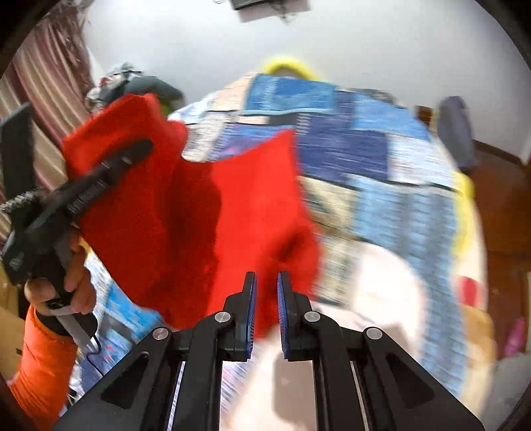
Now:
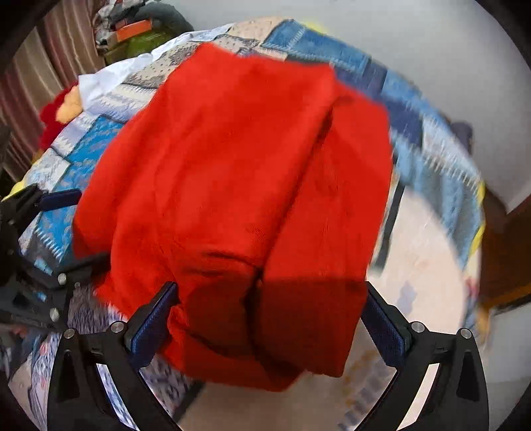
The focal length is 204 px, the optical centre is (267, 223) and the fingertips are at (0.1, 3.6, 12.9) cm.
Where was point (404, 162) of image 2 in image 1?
[364, 210]
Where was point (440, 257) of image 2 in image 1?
[399, 288]
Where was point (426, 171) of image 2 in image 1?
[389, 203]
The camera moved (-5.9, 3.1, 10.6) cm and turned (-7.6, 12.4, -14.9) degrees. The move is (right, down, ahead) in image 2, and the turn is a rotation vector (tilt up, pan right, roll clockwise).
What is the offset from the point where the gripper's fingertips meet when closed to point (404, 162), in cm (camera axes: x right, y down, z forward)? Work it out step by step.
Match in image 1: (364, 210)
Lens distortion: too large to triangulate
Depth by eye ≈ 18.1 cm
Right of the camera ≈ 15.0 cm
Down from the camera ≈ -6.7 cm
Offset = (right, down, depth) - fingertips = (15.0, -6.7, 18.1) - (0.1, 3.6, 12.9) = (14.9, -10.3, 5.2) cm
Is that point where the fingertips would close? no
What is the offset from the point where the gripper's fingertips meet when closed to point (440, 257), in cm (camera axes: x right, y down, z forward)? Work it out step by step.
Match in image 1: (399, 288)
Lens distortion: too large to triangulate
Depth by eye ≈ 11.8 cm
Right of the camera ≈ 13.9 cm
Down from the camera ≈ 2.7 cm
Offset = (right, down, depth) - fingertips = (13.9, 2.7, 11.8) - (0.1, 3.6, 12.9) = (13.8, -0.9, -1.1) cm
Is that point where the fingertips would close? no
